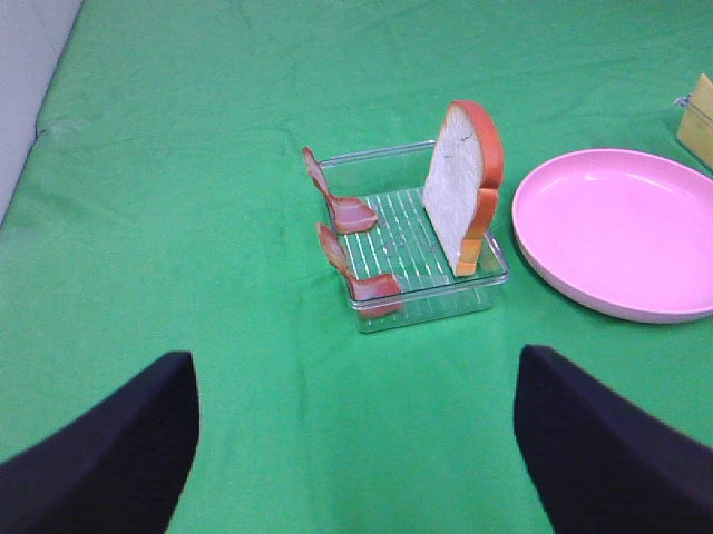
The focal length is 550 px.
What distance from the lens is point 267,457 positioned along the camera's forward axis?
1.293 ft

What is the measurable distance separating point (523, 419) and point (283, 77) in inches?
28.18

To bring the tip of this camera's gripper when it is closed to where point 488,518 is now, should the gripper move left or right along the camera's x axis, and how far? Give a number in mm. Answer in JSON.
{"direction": "right", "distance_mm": 87}

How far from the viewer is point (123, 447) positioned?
0.278 ft

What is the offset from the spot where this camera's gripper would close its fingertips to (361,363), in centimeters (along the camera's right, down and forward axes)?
(0.6, 6.6, 32.2)

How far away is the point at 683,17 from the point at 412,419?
2.560ft

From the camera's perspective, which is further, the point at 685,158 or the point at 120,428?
the point at 685,158

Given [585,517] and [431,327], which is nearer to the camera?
[585,517]

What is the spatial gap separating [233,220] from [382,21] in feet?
1.565

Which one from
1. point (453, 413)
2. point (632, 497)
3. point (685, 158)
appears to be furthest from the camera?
point (685, 158)

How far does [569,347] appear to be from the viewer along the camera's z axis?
0.446m

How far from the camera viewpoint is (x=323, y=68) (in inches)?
30.66

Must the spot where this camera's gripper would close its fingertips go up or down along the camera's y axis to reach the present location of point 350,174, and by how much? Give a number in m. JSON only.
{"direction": "up", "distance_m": 0.102}

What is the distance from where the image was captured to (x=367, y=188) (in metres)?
0.581

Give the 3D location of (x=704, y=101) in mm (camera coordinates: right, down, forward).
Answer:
(363, -146, 575)

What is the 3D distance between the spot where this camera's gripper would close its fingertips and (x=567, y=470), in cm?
4.5

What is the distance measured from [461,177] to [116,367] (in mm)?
324

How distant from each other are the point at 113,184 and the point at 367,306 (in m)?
0.357

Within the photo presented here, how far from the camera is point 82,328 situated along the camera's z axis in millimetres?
480

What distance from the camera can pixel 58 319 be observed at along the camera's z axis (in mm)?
487

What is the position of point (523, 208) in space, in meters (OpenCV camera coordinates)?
(0.162, -0.033, 0.531)

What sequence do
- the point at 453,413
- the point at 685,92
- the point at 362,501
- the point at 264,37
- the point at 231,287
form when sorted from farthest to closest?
the point at 264,37 > the point at 685,92 > the point at 231,287 > the point at 453,413 > the point at 362,501

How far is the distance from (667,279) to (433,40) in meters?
0.498

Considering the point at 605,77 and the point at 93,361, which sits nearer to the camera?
the point at 93,361

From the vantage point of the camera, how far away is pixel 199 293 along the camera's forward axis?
50.1 centimetres

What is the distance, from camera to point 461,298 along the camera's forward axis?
1.477 ft

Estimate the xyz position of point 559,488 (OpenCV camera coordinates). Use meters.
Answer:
(0.037, 0.045, 0.100)
